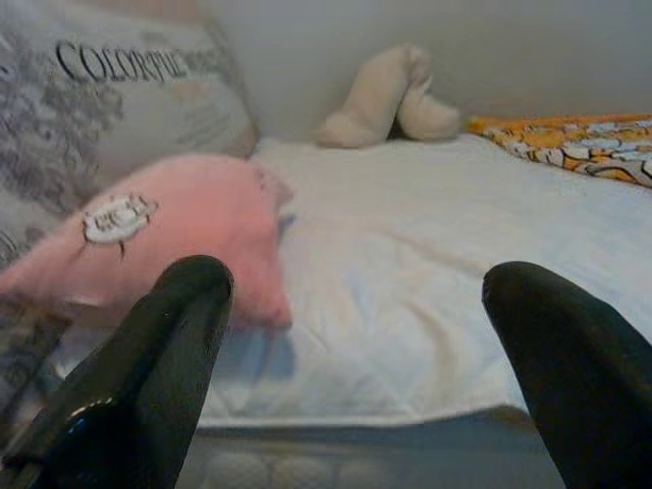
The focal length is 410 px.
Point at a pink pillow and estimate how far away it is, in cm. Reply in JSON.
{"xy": [174, 233], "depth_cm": 41.0}
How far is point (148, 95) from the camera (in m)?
0.77
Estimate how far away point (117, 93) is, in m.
0.69
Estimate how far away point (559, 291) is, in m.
0.08
